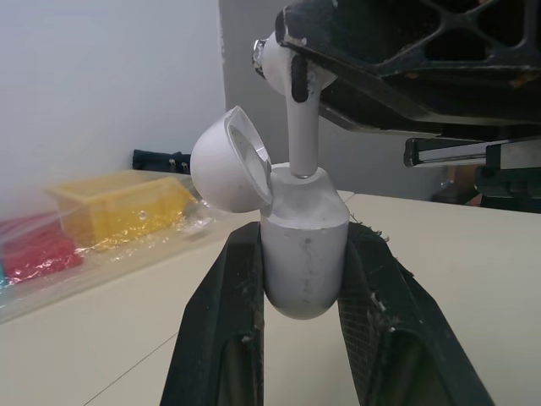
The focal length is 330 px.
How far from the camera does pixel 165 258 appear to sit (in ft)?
1.24

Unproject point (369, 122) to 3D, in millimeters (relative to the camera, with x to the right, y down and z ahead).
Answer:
(25, -21, 83)

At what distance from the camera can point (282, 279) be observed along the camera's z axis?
76 millimetres

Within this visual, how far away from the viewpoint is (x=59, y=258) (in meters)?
0.36

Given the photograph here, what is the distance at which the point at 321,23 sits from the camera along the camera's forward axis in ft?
0.19

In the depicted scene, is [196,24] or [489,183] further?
[196,24]

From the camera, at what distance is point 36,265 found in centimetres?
34.3

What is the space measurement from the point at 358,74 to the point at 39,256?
412mm

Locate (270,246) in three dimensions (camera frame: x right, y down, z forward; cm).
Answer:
(-0.1, 0.9, 7.5)

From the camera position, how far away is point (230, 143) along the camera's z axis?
70 mm

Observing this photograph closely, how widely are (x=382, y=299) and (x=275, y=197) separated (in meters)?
0.03

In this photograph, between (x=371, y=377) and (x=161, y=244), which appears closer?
(x=371, y=377)

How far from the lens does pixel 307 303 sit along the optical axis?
3.01 inches

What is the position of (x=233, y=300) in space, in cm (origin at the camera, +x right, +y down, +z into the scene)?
(-0.7, 1.8, 6.2)

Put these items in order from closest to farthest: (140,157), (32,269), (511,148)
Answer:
(511,148) → (32,269) → (140,157)

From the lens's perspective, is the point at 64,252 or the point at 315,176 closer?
the point at 315,176

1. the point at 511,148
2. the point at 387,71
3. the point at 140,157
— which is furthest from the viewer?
the point at 140,157

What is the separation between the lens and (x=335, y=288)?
78 millimetres

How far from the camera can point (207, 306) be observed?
0.06 m

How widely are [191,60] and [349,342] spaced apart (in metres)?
0.85

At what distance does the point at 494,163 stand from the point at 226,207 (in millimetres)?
78

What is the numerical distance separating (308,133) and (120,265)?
34.9cm

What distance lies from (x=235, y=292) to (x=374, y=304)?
26 millimetres
